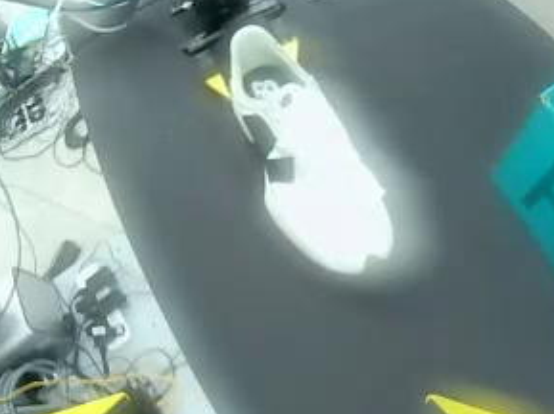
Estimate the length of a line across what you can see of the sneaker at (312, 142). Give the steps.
Actual size ≈ 9.3 cm
Edge pixels: (265, 173), (343, 124)
Apparent size = √((343 − 265)² + (173 − 124)²) = 92 px
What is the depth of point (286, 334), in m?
0.414
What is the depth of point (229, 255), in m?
0.446
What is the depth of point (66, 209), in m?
1.409
